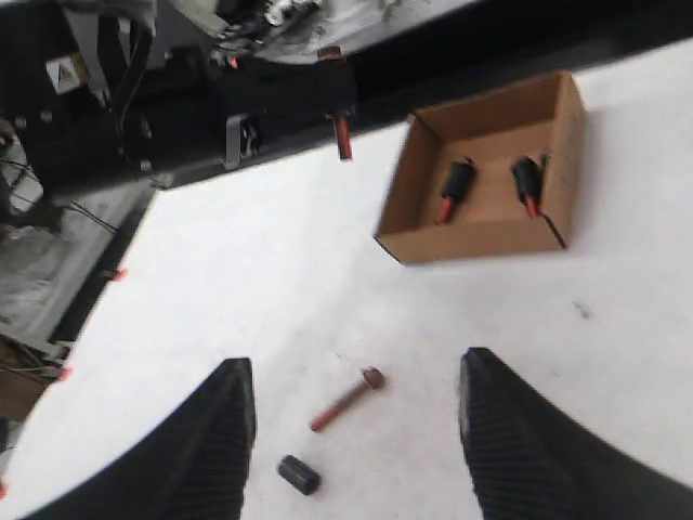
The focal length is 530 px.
Operator: how far away is the point at x=632, y=230 from the camera in this shot
Reply in plain English.
Robot: The point at x=632, y=230 is at a depth of 38 centimetres.
Operator: Guess how far the loose bolt seen at x=341, y=402 is from the lens. Reply in plain English.
Robot: The range from the camera to the loose bolt seen at x=341, y=402 is 44 centimetres.
